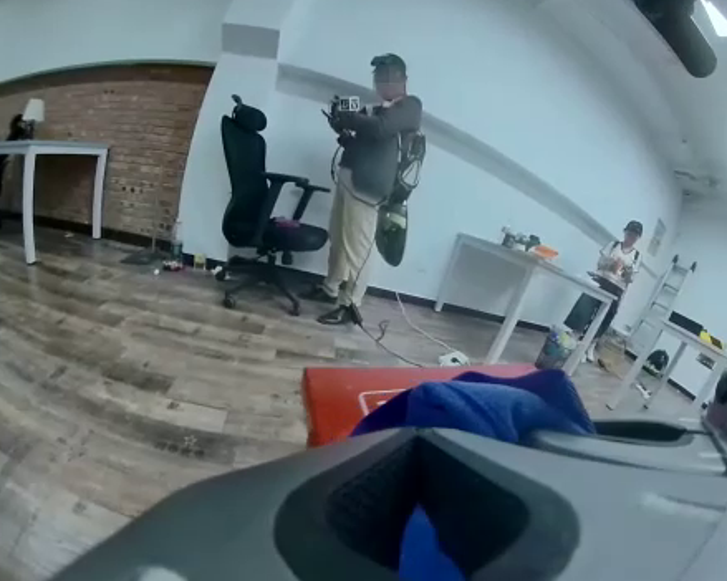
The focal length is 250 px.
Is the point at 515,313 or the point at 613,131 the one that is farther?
the point at 613,131

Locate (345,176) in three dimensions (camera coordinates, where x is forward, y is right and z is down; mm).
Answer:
(1263, -107, -592)

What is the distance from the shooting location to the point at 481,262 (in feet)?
6.83

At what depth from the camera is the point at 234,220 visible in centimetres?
127.7

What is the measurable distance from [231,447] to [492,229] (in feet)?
7.39

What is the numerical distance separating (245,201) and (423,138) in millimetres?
1023

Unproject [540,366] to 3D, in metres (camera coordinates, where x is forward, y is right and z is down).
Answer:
(1.499, 1.291, 0.565)

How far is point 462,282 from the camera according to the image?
2.13m

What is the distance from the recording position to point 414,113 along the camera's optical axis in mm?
1102

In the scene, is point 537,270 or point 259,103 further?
point 259,103

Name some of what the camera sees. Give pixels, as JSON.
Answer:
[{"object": "box", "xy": [340, 389]}, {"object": "cloth", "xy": [477, 406]}]

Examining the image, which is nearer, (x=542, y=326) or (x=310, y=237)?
(x=310, y=237)

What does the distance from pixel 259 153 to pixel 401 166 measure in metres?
0.91

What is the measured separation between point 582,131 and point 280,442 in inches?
121.52

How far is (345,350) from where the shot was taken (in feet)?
4.02

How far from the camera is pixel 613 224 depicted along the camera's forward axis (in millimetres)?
1934

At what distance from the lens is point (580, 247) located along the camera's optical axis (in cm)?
211.9

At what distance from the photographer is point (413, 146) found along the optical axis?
127.0 cm
